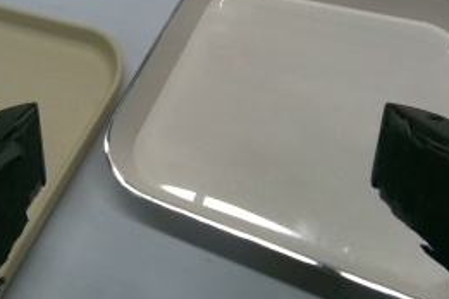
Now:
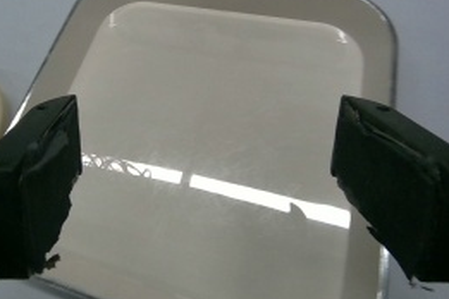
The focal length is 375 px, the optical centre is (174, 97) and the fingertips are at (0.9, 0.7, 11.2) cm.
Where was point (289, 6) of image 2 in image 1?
[394, 3]
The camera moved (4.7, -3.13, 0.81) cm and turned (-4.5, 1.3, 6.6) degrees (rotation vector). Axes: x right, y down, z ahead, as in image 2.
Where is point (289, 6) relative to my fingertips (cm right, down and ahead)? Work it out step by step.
Same point in image 1: (394, 3)
Lens distortion: small
With the camera's turn undone = (394, 3) rotated by (4.5, -1.3, -6.6) degrees = (374, -52)
Parallax in x = 374 − 289 = 85 px
Pixels from centre = 374 − 174 = 200 px
Depth = (focal length × move right − pixels from centre × move ahead) / parallax = (375 × 4.7 − 200 × 0.81) / 85 = (1762.5 − 162) / 85 = 1600.5 / 85 = 18.8 cm
Right of the camera = (x − centre x) × depth / focal length = (289 − 174) × 18.8 / 375 = 5.8 cm
Down from the camera = (y − centre y) × depth / focal length = (6 − 97) × 18.8 / 375 = -4.6 cm
Offset = (right, down, depth) − fingertips = (5.8, -4.6, 18.8) − (0.9, 0.7, 11.2) = (4.9, -5.3, 7.6) cm
Would the fingertips close on that exact spot? no
